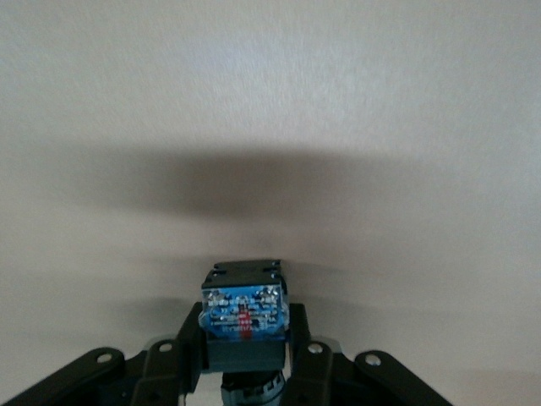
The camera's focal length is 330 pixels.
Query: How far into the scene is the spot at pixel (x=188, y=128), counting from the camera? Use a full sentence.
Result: The spot at pixel (x=188, y=128) sits 14.1 centimeters from the camera.
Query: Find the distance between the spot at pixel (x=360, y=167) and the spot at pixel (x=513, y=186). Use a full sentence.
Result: Measured point to point, the spot at pixel (x=360, y=167) and the spot at pixel (x=513, y=186) are 7.0 centimeters apart.
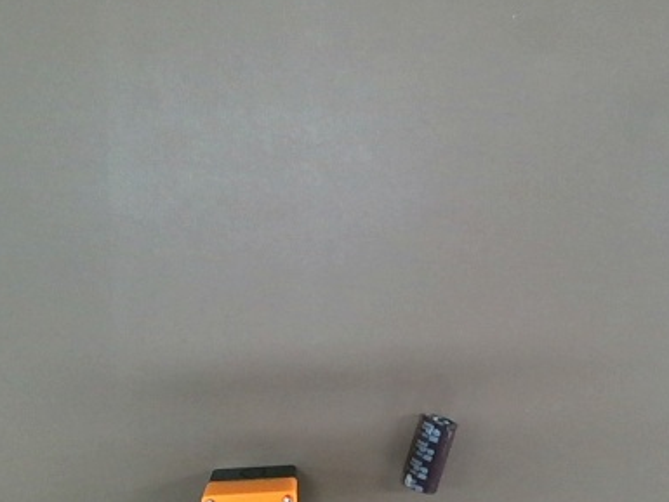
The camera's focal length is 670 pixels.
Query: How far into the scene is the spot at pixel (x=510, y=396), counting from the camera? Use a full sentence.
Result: The spot at pixel (x=510, y=396) sits 56.6 centimeters from the camera.
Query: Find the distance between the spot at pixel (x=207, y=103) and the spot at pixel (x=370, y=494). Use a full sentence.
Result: Measured point to point, the spot at pixel (x=207, y=103) and the spot at pixel (x=370, y=494) are 35.1 centimeters apart.
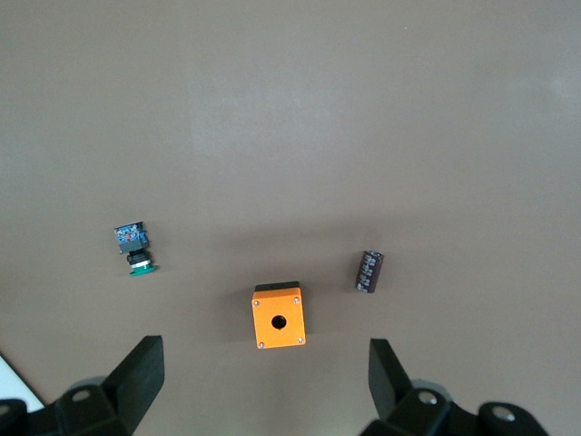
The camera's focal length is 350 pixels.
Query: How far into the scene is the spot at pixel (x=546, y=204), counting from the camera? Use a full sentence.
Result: The spot at pixel (x=546, y=204) sits 55.5 centimeters from the camera.
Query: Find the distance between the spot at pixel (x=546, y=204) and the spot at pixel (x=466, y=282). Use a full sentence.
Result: Measured point to point, the spot at pixel (x=546, y=204) and the spot at pixel (x=466, y=282) are 17.6 centimeters apart.
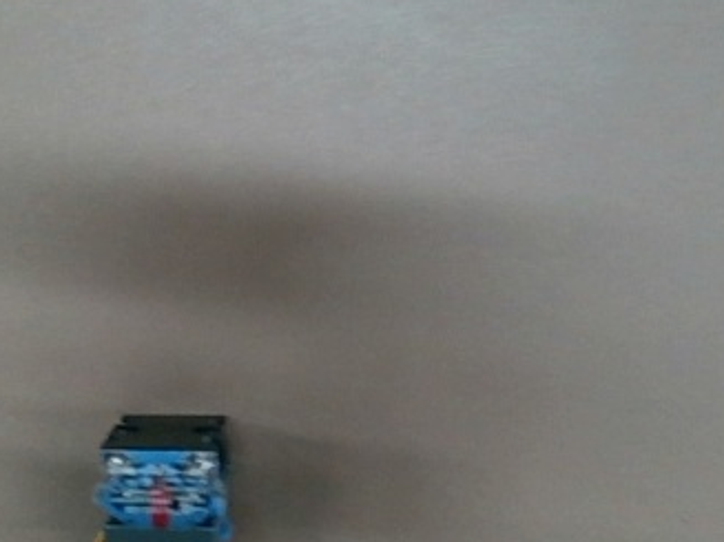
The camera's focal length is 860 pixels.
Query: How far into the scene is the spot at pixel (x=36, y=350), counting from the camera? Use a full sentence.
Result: The spot at pixel (x=36, y=350) sits 24.6 centimeters from the camera.
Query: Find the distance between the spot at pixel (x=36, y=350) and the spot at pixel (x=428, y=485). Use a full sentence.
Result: Measured point to point, the spot at pixel (x=36, y=350) and the spot at pixel (x=428, y=485) are 12.5 centimeters apart.
